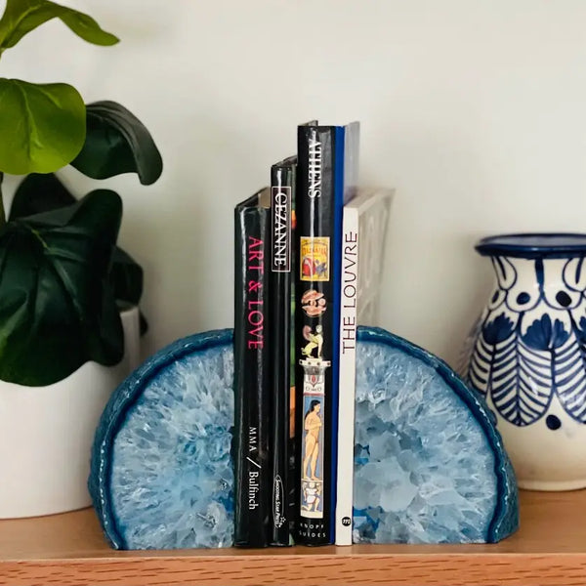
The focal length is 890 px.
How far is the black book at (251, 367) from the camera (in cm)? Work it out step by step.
Opposite edges: (253, 193), (251, 546)
True size ≈ 23.4 cm
Size in the image = √((253 − 251)² + (546 − 193)²) = 353 px
Depth = focal length × true size / size in the image = 890 × 23.4 / 353 = 59.0 cm
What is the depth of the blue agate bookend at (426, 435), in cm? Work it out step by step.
Opposite edges: (379, 327), (379, 544)
True size ≈ 14.7 cm
Size in the image = 544 − 327 = 217 px
Depth = focal length × true size / size in the image = 890 × 14.7 / 217 = 60.3 cm
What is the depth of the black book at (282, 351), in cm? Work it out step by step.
Opposite edges: (284, 158), (282, 545)
True size ≈ 25.7 cm
Size in the image = √((284 − 282)² + (545 − 158)²) = 387 px
Depth = focal length × true size / size in the image = 890 × 25.7 / 387 = 59.1 cm
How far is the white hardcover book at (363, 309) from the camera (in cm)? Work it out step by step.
Opposite edges: (379, 188), (336, 544)
True size ≈ 24.1 cm
Size in the image = √((379 − 336)² + (544 − 188)²) = 359 px
Depth = focal length × true size / size in the image = 890 × 24.1 / 359 = 59.7 cm
